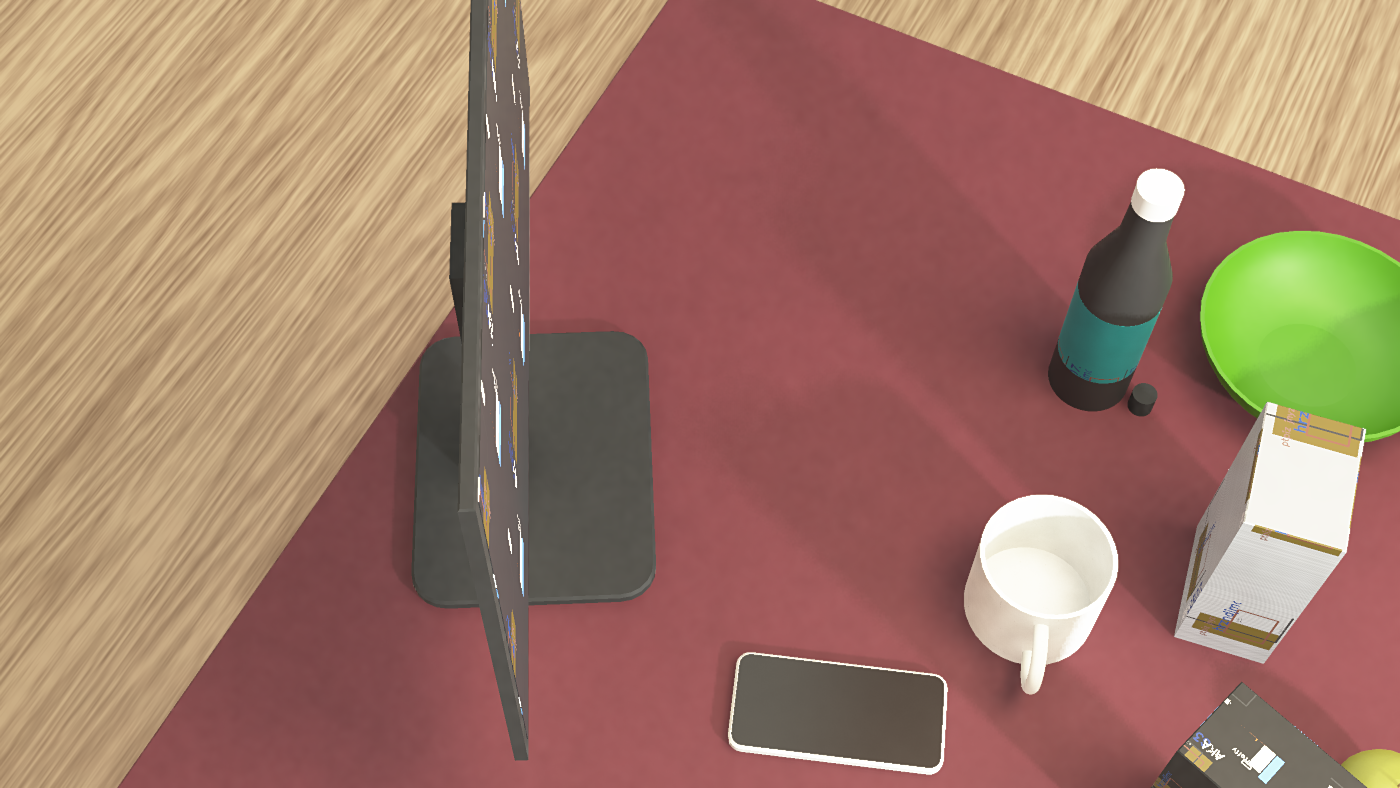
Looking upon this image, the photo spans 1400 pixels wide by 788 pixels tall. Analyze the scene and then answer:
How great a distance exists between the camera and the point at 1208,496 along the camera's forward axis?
1.271 meters

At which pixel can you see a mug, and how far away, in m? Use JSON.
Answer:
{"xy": [1039, 576], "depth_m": 1.232}

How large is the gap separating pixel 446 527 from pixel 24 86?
57.62 inches

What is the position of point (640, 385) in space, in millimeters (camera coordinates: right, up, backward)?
(-44, 6, -1302)

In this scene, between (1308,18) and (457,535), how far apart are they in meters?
1.737

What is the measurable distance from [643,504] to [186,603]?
0.942 meters

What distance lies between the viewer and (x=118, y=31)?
2447mm

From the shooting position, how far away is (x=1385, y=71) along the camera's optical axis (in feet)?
7.996

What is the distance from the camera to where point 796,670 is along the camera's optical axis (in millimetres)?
1189

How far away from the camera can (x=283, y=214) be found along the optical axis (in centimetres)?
228.8

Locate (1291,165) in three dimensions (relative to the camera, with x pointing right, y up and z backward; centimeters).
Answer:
(78.9, 30.5, -235.0)

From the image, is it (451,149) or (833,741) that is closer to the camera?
(833,741)

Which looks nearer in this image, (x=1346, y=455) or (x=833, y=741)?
(x=1346, y=455)

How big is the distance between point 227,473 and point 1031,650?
1.203m

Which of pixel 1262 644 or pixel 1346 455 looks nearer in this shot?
pixel 1346 455

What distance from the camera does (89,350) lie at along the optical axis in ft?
7.142

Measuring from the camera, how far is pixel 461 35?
2.451m

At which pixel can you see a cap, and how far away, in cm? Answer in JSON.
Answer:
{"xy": [1142, 399], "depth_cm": 129.1}

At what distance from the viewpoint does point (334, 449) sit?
83.03 inches
